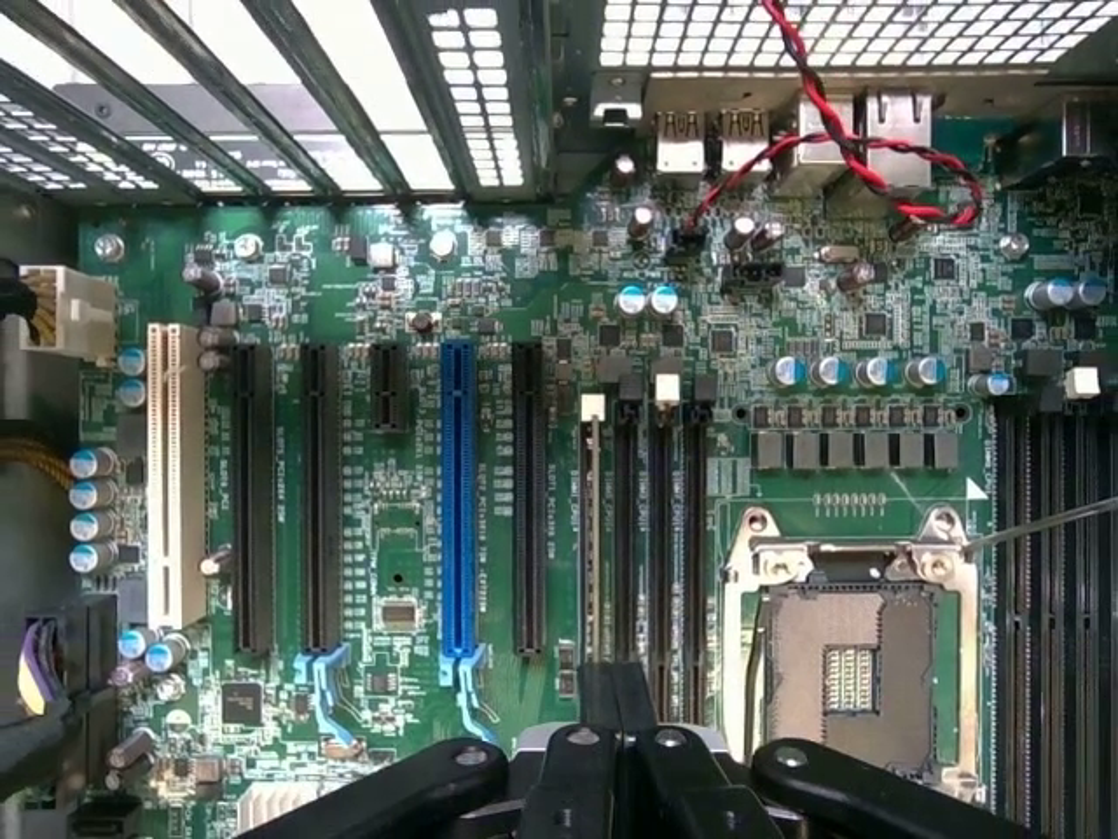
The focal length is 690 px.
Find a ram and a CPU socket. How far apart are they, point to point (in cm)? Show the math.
Ram: pixel (593, 544), depth ≈ 20.3 cm
CPU socket: pixel (851, 665), depth ≈ 20.4 cm
Offset across the image ≈ 8.6 cm
Depth offset = 20.4 - 20.3 = 0.1 cm
Total distance = sqrt(offset across the image^2 + depth offset^2) = sqrt(8.6^2 + 0.1^2) = 8.6 cm
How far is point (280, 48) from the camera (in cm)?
12.1
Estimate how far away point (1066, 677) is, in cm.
20.3
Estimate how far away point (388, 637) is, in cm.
20.6
